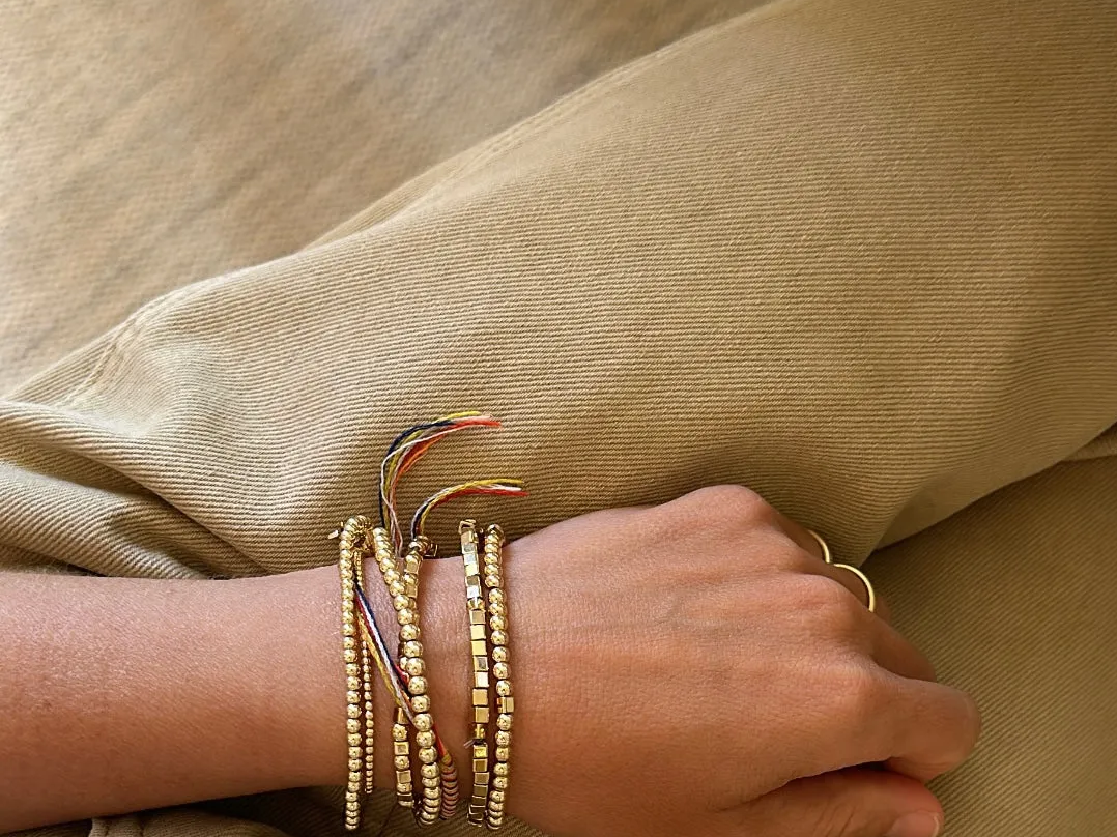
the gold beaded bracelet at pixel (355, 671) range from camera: 15 in
